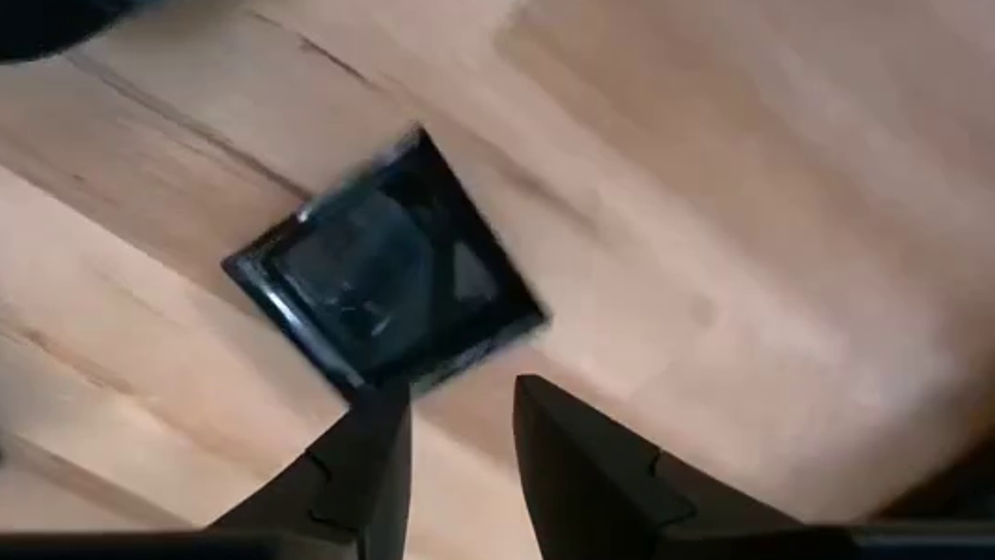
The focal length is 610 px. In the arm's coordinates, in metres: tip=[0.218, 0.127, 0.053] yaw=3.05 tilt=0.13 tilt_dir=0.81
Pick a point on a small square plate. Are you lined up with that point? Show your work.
Small square plate: at (383, 279)
Spot straight below the gripper: (473, 270)
Offset right in the picture ≈ -0.023 m
Offset up in the picture ≈ -0.003 m
Picture right, in the arm's axes = (cos(yaw), sin(yaw)) = (cos(3.05), sin(3.05)) = (-0.996, 0.091)
Picture up, in the arm's axes = (-sin(yaw), cos(yaw)) = (-0.091, -0.996)
Move = offset right * picture right + offset up * picture up = -0.023 * (-0.996, 0.091) + (-0.003) * (-0.091, -0.996) = (0.023, 0.001) m
Target = tip + move = (0.218, 0.127) + (0.023, 0.001) = (0.241, 0.128) m
Length of the move = sqrt(0.023^2 + 0.001^2) = 0.023 m
Lined up (within 0.02 m)? 0.023 >= 0.02, so no
